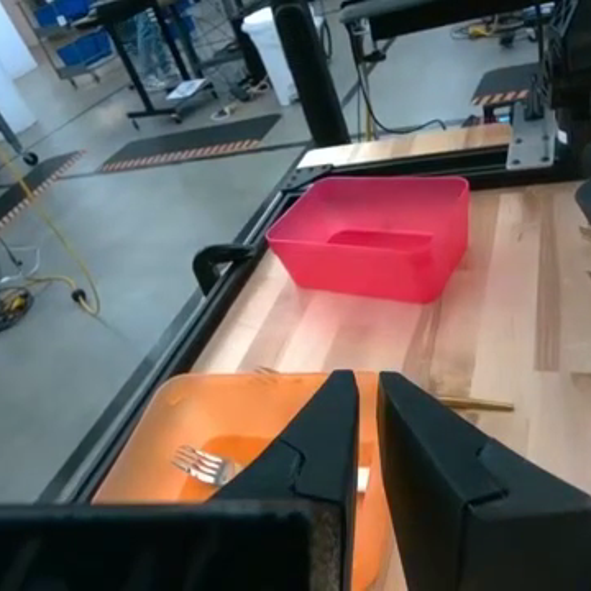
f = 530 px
Query: Which is it in the photo: is the orange bin at pixel (217, 412) up or down from the red bin at pixel (366, 215)?
Result: down
Query: Going by the photo, to move the red bin at pixel (366, 215) to where the orange bin at pixel (217, 412) is, would you go right or left?
Result: left
Query: Does the red bin at pixel (366, 215) measure narrower than 10 centimetres? True or false?
Result: false
